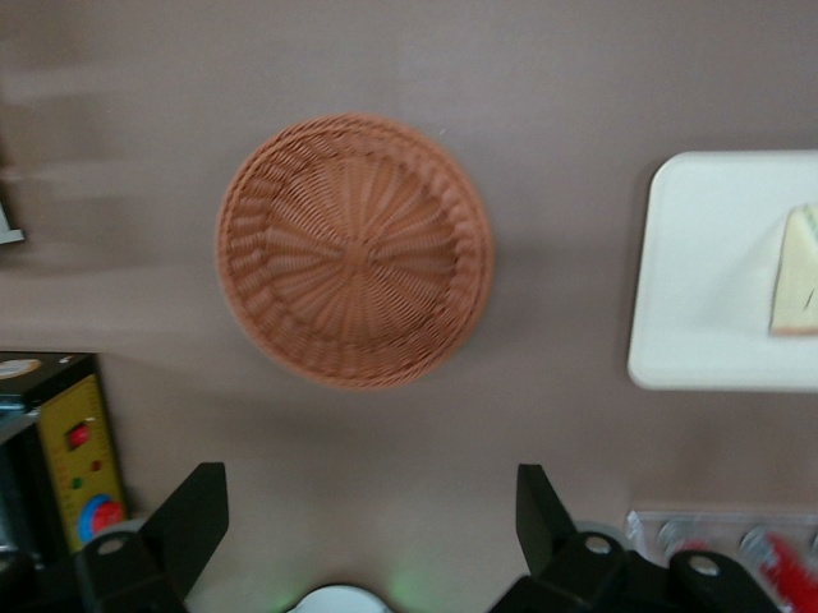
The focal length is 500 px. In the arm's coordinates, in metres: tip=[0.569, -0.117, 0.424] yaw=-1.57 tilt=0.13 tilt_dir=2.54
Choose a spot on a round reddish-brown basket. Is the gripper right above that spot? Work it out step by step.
Round reddish-brown basket: at (354, 249)
Where the gripper would land: (427, 260)
Gap right in the image ≈ -0.082 m
Gap up in the image ≈ 0.011 m
Image right, in the arm's axes = (cos(yaw), sin(yaw)) = (cos(-1.57), sin(-1.57)) = (0.001, -1.000)
Image up, in the arm's axes = (-sin(yaw), cos(yaw)) = (1.000, 0.001)
Move = gap right × image right + gap up × image up = -0.082 × (0.001, -1.000) + 0.011 × (1.000, 0.001) = (0.011, 0.082) m
Target = tip + move = (0.569, -0.117) + (0.011, 0.082) = (0.580, -0.035) m
Length of the move = √(0.011² + 0.082²) = 0.083 m
Lined up (within 0.02 m)? 0.083 ≥ 0.02, so no
